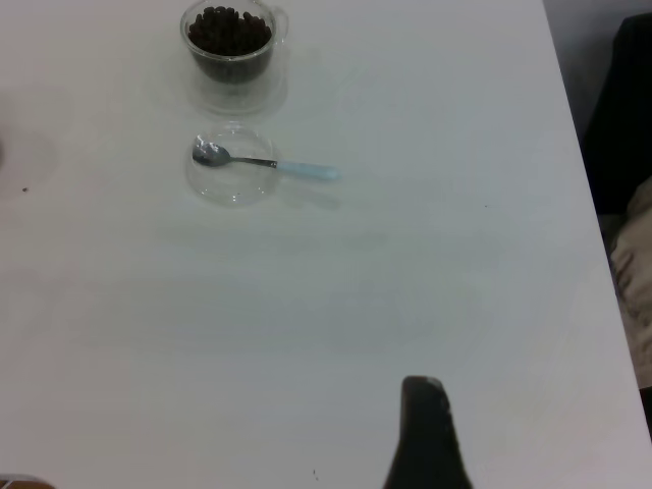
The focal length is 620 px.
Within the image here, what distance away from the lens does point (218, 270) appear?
20.01 inches

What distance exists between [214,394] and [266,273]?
0.107 m

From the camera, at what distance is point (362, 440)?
446 mm

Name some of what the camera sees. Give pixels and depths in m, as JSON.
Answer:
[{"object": "blue spoon", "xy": [270, 164], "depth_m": 0.564}, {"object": "cup lid", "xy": [235, 183], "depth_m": 0.553}, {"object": "coffee cup", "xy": [229, 42], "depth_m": 0.561}]

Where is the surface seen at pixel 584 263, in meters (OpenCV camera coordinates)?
(0.223, 0.011, 0.529)

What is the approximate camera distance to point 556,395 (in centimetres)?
47.0

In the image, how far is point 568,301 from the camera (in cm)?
51.1

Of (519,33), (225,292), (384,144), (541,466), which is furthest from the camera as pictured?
(519,33)

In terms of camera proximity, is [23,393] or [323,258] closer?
[23,393]

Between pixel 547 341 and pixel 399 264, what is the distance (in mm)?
130

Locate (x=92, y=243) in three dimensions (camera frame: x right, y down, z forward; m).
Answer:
(-0.188, -0.005, 0.513)

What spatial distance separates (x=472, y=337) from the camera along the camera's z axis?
1.610ft

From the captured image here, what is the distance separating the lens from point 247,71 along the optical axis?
566 millimetres

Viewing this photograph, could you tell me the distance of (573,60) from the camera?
3.155 feet

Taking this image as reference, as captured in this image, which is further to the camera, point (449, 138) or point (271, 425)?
point (449, 138)

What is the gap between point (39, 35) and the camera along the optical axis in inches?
24.78

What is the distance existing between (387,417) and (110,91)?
1.305 ft

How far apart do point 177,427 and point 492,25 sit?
0.519m
